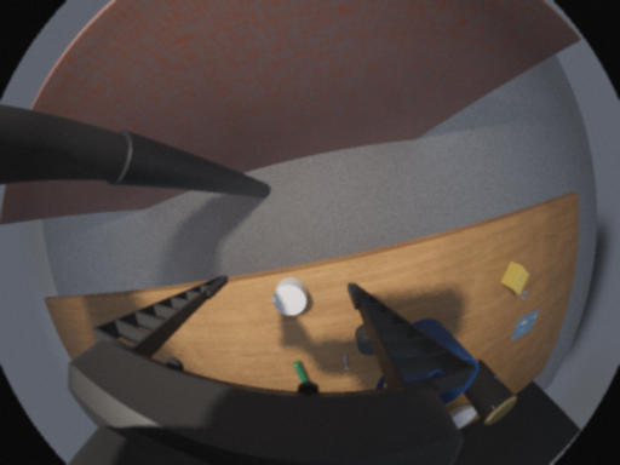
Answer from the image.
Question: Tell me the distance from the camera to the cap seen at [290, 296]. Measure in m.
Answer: about 0.215 metres

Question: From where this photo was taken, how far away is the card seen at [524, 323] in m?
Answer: about 0.235 metres

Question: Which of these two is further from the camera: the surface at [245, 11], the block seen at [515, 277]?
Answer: the block seen at [515, 277]

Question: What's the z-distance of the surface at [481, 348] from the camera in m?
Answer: about 0.244 metres

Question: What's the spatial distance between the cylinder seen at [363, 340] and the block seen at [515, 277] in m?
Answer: about 0.254 metres

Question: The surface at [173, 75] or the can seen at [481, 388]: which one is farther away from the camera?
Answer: the surface at [173, 75]

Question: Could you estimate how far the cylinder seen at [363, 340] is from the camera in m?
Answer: about 0.213 metres

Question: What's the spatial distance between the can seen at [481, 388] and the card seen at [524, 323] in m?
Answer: about 0.187 metres

